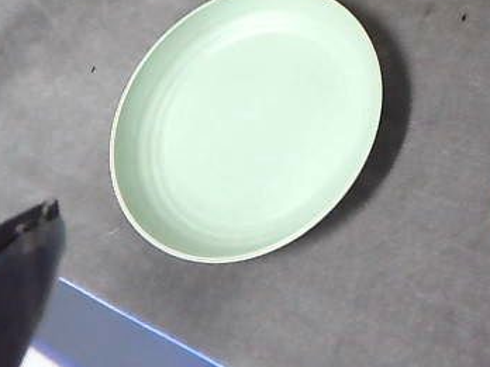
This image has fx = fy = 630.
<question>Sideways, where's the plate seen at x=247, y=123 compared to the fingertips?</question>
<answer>For the plate seen at x=247, y=123: 28 mm left.</answer>
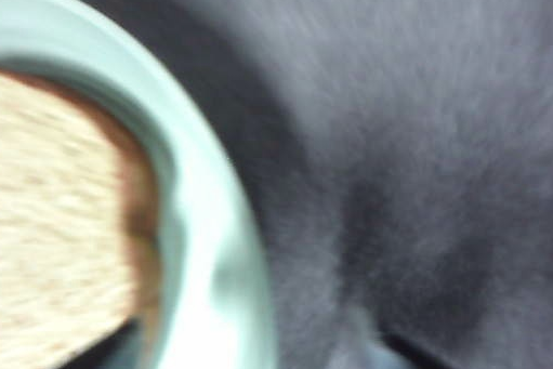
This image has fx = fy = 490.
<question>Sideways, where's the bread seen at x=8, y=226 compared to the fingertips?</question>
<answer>For the bread seen at x=8, y=226: 77 mm left.</answer>
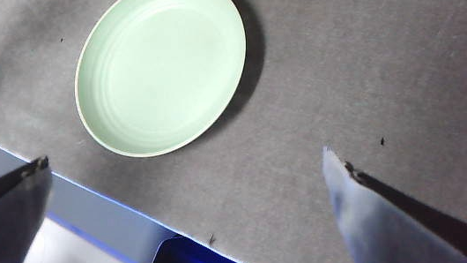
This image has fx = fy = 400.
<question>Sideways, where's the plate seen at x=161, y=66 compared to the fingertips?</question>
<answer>For the plate seen at x=161, y=66: 32 mm left.</answer>
